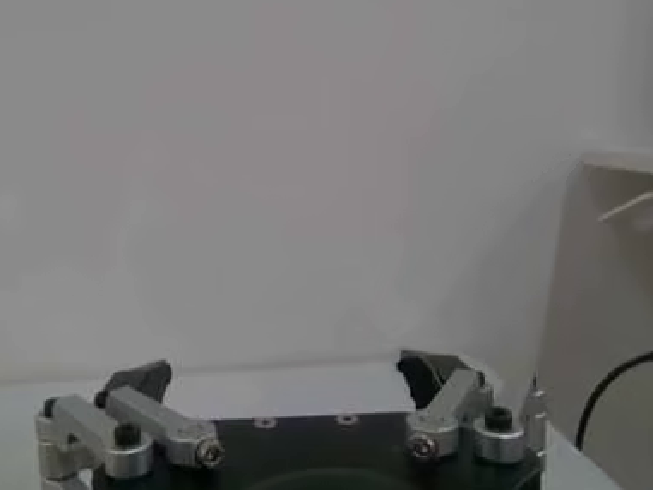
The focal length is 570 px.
From the lens, the point at (521, 266) is about 63.1 cm away.
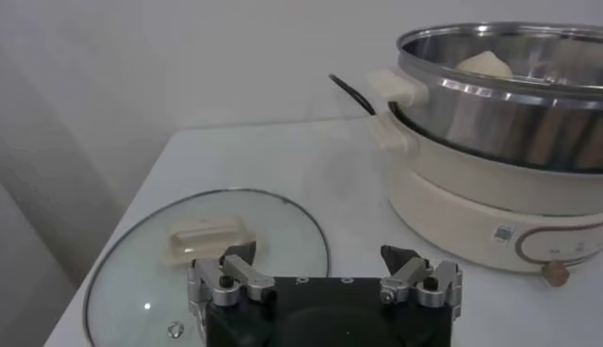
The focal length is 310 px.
From the lens, the point at (9, 235) is about 57.1 cm away.
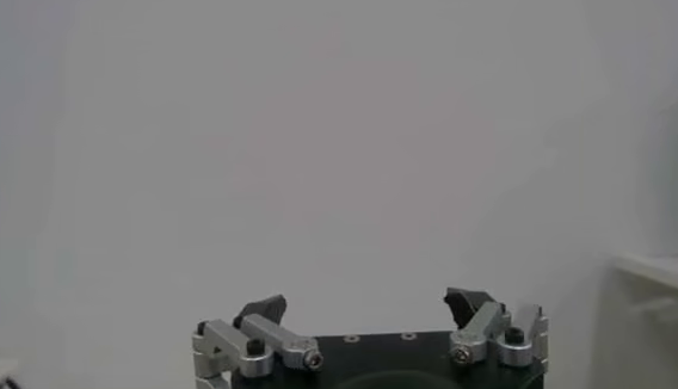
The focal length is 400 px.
From the lens, the point at (14, 198) is about 54.8 cm away.
